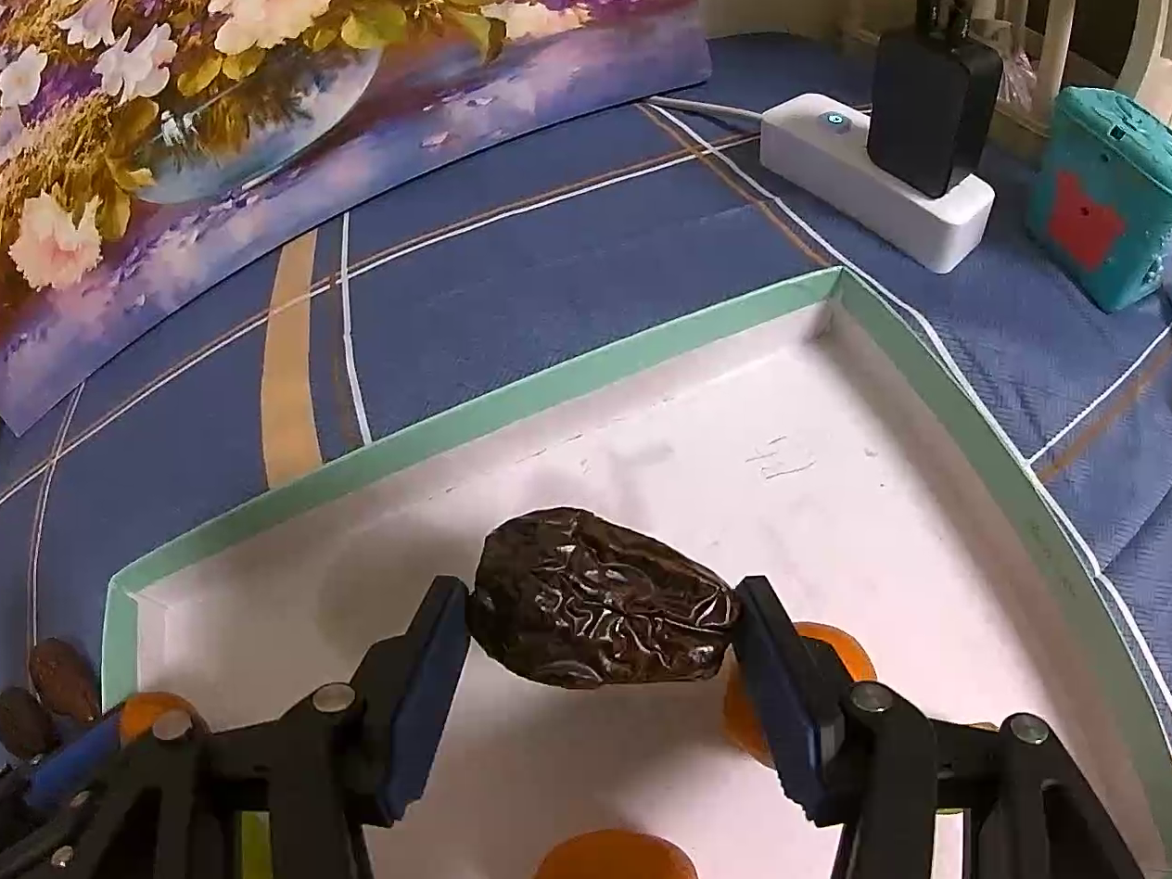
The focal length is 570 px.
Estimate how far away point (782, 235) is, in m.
0.23
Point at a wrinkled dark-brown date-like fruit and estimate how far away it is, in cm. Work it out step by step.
Location: (603, 612)
Edges: (476, 572), (730, 644)
Apparent span = √((730 − 476)² + (644 − 572)²) = 264 px
Real span ≈ 5.3 cm
Distance = focal length × real span ÷ apparent span = 570 × 5.3 ÷ 264 = 11.4 cm
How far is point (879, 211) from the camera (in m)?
0.21
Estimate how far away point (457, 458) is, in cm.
17.7
